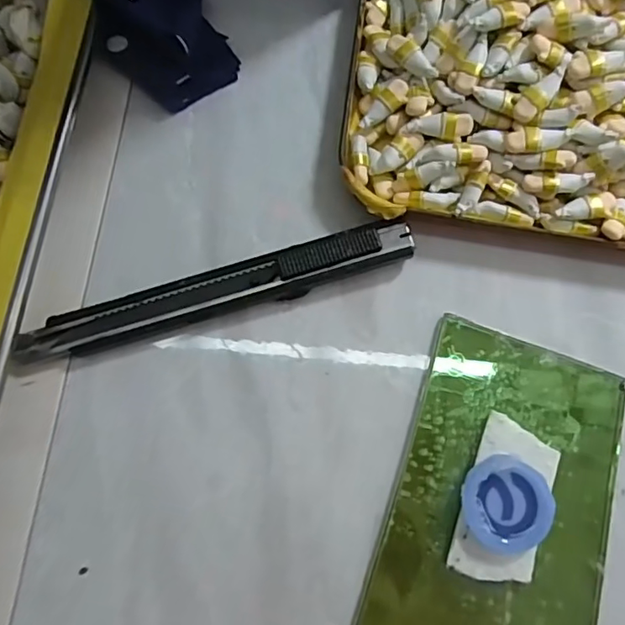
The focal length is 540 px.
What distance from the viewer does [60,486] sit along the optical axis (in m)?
0.180

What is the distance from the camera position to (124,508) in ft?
0.584

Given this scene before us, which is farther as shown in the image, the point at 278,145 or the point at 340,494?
the point at 278,145

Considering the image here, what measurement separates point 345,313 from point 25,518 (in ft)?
0.393

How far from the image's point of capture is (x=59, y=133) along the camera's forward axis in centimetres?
18.1

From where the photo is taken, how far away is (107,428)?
0.603ft

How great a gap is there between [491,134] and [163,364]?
0.445ft

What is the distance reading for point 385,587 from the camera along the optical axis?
16.4 centimetres

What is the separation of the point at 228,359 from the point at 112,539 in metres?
0.065

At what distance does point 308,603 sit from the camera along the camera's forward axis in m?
0.168

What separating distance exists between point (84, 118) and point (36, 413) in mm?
107

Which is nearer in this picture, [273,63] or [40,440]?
[40,440]

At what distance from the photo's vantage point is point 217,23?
0.688 ft

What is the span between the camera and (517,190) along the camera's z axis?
17.7 centimetres

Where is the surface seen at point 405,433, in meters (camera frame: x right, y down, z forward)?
(0.031, 0.040, 0.178)

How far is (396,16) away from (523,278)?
0.357ft

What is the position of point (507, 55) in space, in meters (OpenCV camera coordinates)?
(0.067, -0.088, 0.175)

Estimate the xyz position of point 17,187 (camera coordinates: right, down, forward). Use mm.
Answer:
(-95, -41, 178)

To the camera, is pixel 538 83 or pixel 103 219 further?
pixel 103 219

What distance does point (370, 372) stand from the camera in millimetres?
183

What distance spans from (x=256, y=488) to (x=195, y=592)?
3.5 centimetres
